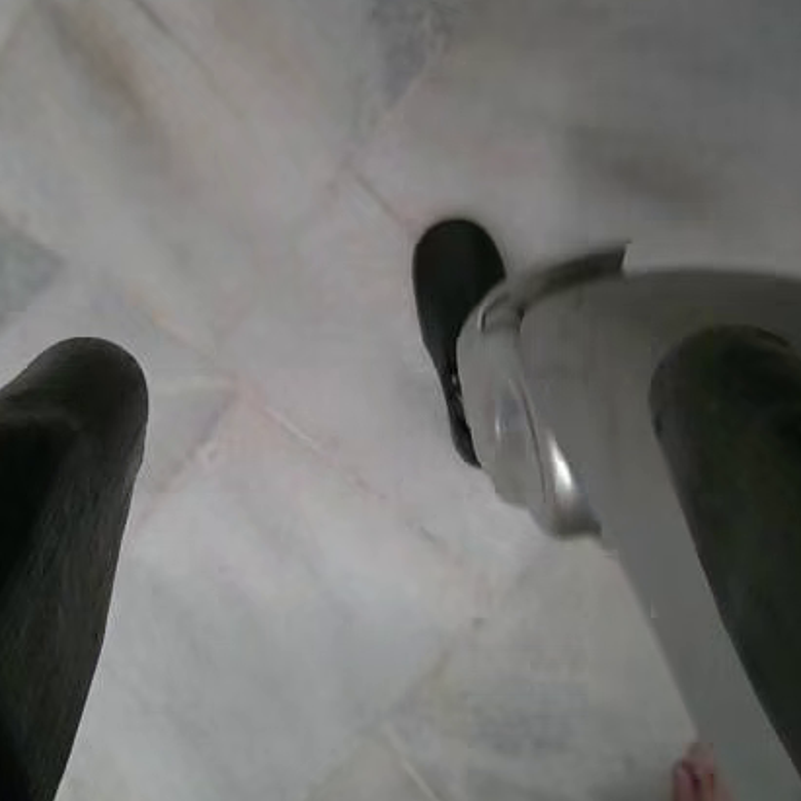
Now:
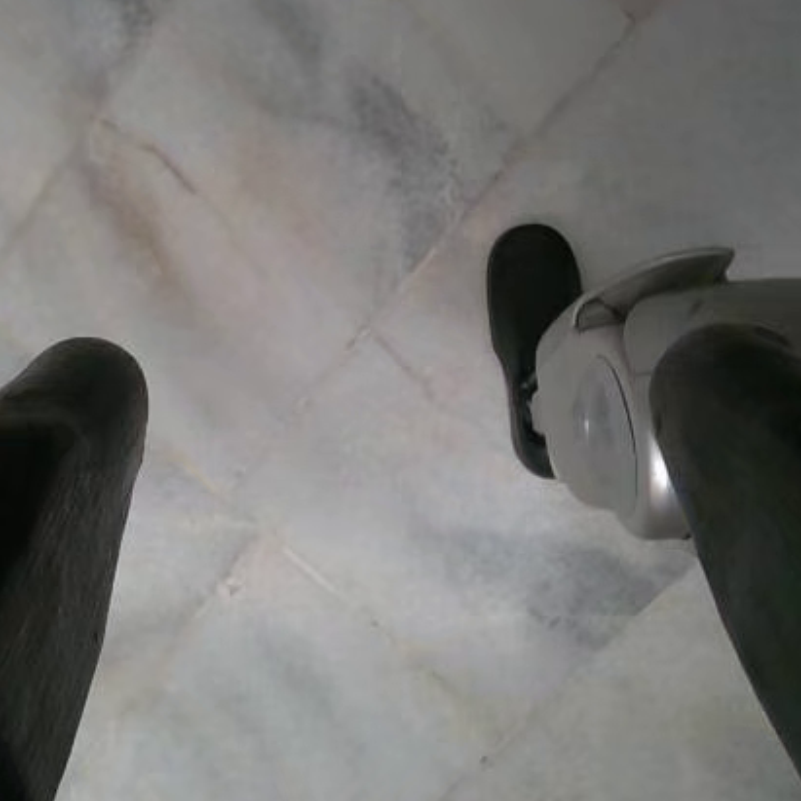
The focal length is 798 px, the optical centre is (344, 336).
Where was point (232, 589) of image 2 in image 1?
[212, 453]
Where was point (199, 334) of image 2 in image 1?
[174, 181]
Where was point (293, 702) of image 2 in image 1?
[278, 570]
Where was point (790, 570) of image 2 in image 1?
on the gripper
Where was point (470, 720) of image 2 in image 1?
[461, 581]
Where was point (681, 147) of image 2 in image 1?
out of view
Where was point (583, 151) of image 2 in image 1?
out of view
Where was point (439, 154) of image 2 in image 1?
out of view
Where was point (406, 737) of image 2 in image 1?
[396, 602]
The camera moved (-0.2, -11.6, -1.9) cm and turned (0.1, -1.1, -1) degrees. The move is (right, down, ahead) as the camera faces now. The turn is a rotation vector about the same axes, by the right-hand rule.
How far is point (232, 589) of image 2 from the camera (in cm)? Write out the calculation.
Same point in image 1: (212, 453)
Lens distortion: small
Without the rotation = (212, 453) rotated by (-0.1, 1.1, 1) degrees = (226, 452)
Parallax in y = 452 - 589 = -137 px
Pixels from centre = 452 - 336 = 116 px
Depth = (focal length * move down - pixels from centre * move ahead) / parallax = (798 * (-11.6) - 116 * (-1.9)) / (-137) = (-9256.8 - (-220.4)) / (-137) = -9036.4 / (-137) = 66.0 cm
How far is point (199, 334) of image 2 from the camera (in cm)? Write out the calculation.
Same point in image 1: (174, 181)
Lens distortion: small
Without the rotation = (174, 181) rotated by (-0.1, 1.1, 1) degrees = (193, 180)
Parallax in y = 180 - 334 = -154 px
Pixels from centre = 180 - 336 = -156 px
Depth = (focal length * move down - pixels from centre * move ahead) / parallax = (798 * (-11.6) - (-156) * (-1.9)) / (-154) = (-9256.8 - 296.4) / (-154) = -9553.2 / (-154) = 62.0 cm
